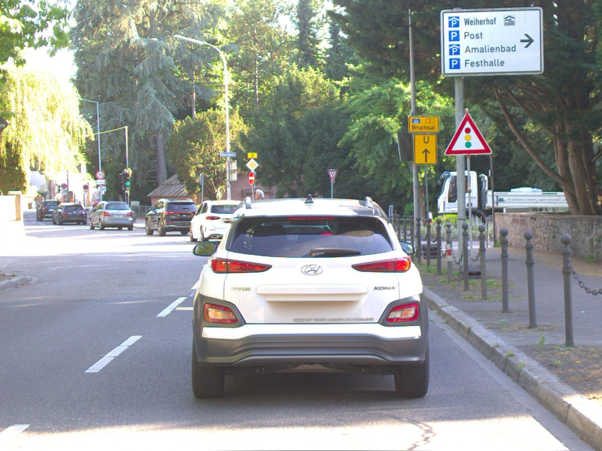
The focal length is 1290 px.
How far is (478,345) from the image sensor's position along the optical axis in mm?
13857

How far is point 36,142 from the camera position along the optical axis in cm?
4247

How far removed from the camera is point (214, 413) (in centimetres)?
951

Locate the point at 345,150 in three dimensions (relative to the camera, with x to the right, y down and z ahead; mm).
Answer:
(2408, -4032, 69447)

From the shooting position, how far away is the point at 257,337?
9277mm

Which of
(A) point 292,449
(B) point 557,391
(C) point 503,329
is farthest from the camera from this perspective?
(C) point 503,329

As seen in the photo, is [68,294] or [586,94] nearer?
[68,294]

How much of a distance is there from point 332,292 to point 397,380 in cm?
97

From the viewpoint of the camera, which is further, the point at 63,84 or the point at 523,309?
the point at 63,84

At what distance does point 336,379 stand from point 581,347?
118 inches

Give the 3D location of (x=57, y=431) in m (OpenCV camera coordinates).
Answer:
(-1.63, 1.37, 8.66)

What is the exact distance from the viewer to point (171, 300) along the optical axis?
65.5 ft

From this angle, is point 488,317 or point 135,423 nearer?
point 135,423

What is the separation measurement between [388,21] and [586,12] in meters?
5.57

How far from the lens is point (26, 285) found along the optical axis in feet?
83.5

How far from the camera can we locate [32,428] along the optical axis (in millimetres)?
8782

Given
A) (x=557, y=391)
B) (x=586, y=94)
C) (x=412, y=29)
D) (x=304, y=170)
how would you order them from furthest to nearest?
(x=304, y=170), (x=412, y=29), (x=586, y=94), (x=557, y=391)

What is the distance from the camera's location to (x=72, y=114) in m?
45.5

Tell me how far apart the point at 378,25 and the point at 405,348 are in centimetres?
2475

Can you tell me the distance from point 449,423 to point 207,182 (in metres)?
69.0

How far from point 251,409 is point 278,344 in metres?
0.69

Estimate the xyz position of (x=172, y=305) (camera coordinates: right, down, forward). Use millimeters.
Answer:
(-1910, 1182, 19188)

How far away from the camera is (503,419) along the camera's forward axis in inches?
358
